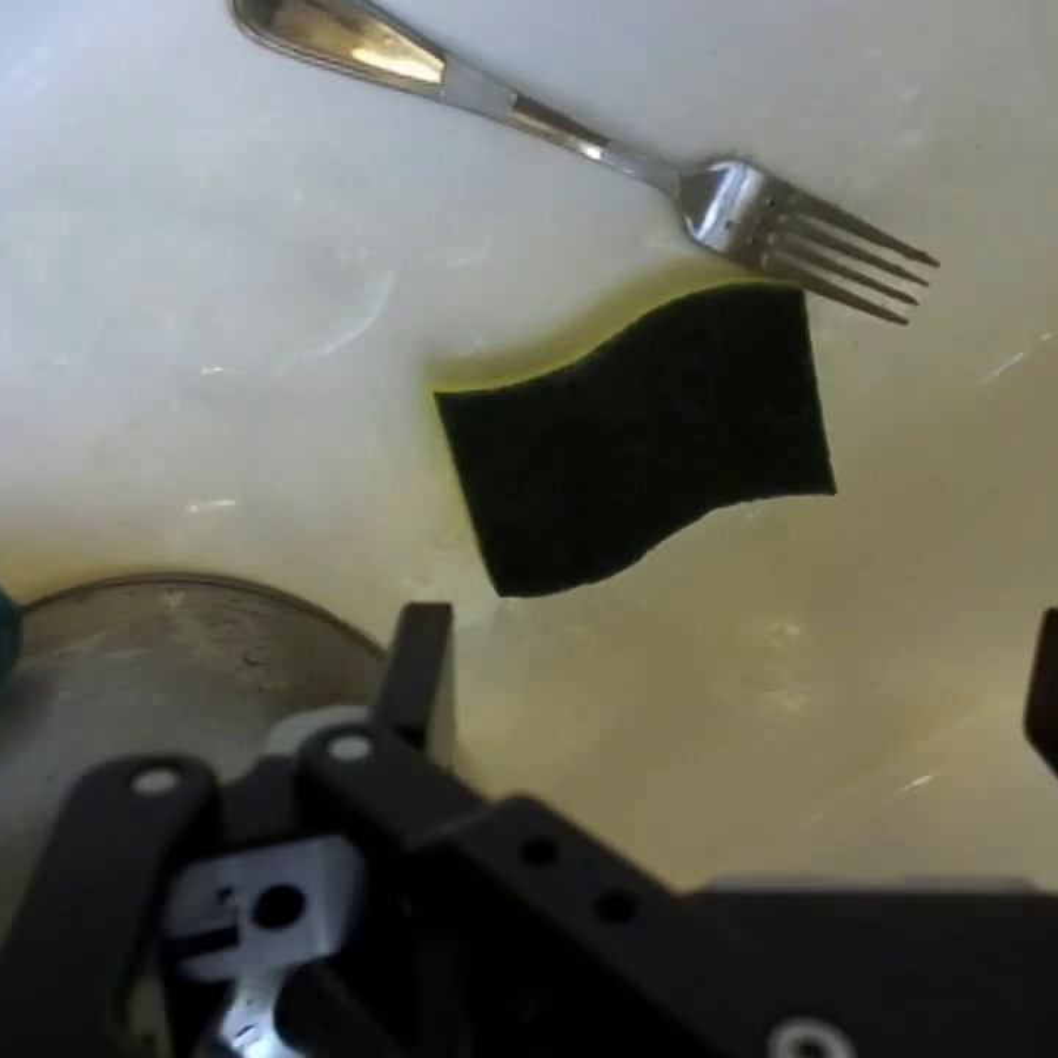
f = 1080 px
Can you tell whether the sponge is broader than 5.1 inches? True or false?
false
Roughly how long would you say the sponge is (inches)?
about 4.7 inches
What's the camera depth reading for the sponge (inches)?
about 13.6 inches
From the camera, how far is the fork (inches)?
about 12.9 inches
